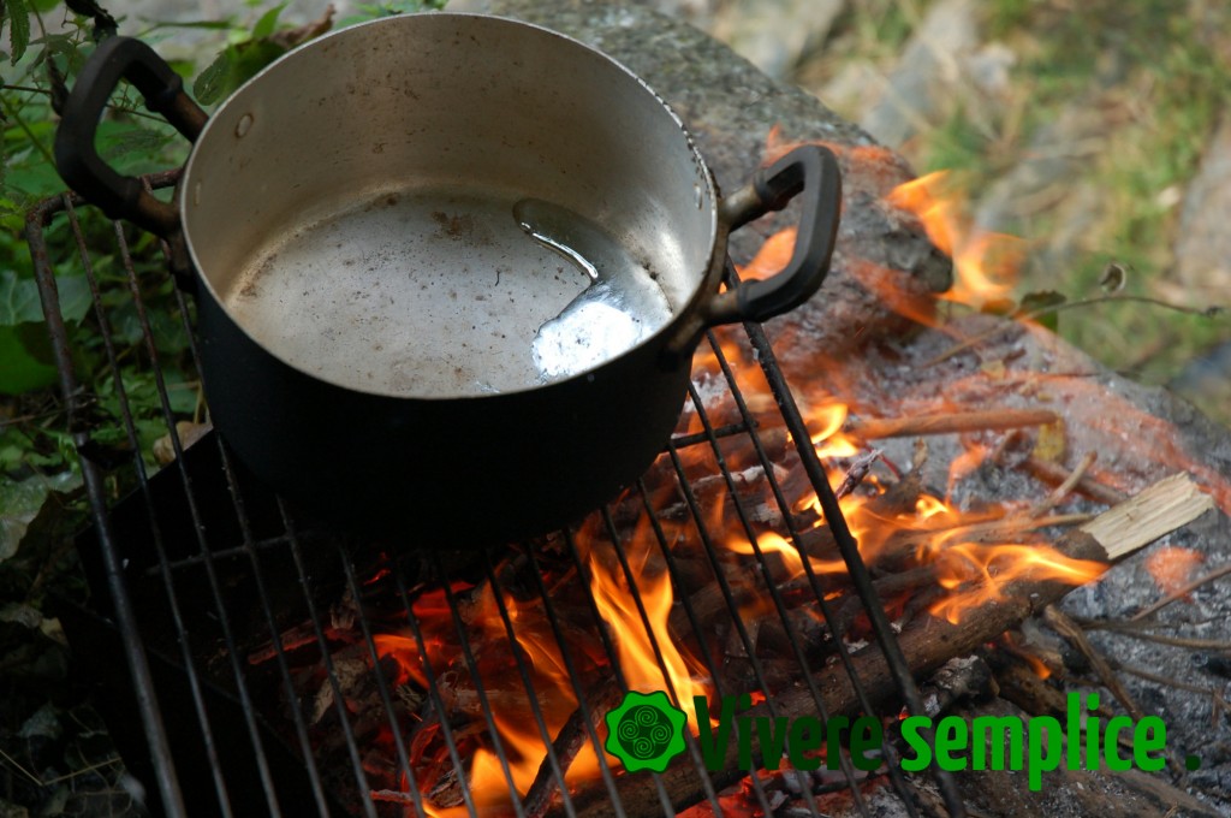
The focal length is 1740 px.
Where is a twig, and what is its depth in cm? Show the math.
Location: (1062, 308)
Opposite edges: (921, 365), (1221, 308)
Span in pixels = √((1221 - 921)² + (365 - 308)²) = 305 px
Real span ≈ 17.9 cm
Distance from the camera = focal length · real span / span in pixels = 1740 · 17.9 / 305 = 102.1 cm
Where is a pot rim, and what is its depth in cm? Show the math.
Location: (588, 373)
Opposite edges: (186, 166), (725, 252)
Span in pixels = √((725 - 186)² + (252 - 166)²) = 546 px
Real span ≈ 20.8 cm
Distance from the camera = focal length · real span / span in pixels = 1740 · 20.8 / 546 = 66.3 cm
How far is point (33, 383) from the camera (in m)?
0.910
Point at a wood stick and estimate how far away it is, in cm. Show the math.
Location: (950, 424)
Opposite edges: (846, 428), (1058, 416)
Span in pixels = √((1058 - 846)² + (428 - 416)²) = 212 px
Real span ≈ 11.4 cm
Distance from the camera = focal length · real span / span in pixels = 1740 · 11.4 / 212 = 93.6 cm
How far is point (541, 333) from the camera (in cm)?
77.3
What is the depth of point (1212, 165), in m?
1.360
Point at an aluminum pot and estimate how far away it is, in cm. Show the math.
Location: (450, 266)
Opposite edges: (61, 173), (807, 297)
Span in pixels = √((807 - 61)² + (297 - 173)²) = 756 px
Real span ≈ 32.9 cm
Distance from the camera = focal length · real span / span in pixels = 1740 · 32.9 / 756 = 75.7 cm
